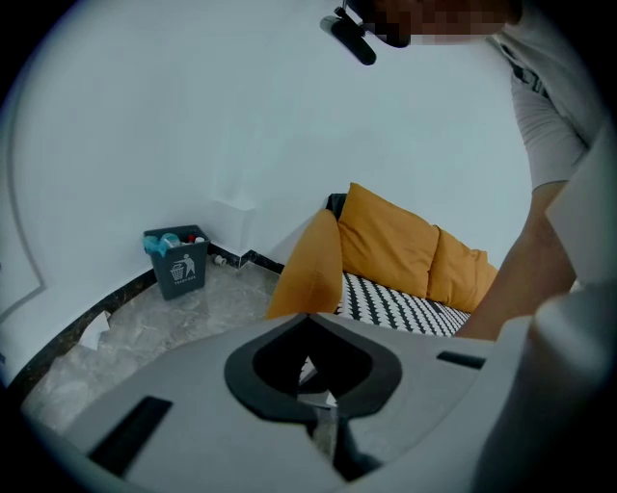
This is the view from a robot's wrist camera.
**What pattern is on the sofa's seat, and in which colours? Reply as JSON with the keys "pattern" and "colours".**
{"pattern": "geometric zigzag", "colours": ["black", "white"]}

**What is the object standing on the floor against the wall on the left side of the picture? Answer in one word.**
Bin

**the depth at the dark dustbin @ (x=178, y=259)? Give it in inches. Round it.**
The distance from the camera to the dark dustbin @ (x=178, y=259) comes out to 20 in.

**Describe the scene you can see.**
I'm looking at the corner of a room with plain pale walls, dark skirting and a shiny grey floor. There's a sofa with orange cushions, a container of rubbish by the wall and a scrap of something white on the floor. A person's arm and part of their head are in view on the right, and grey and black equipment fills the foreground.

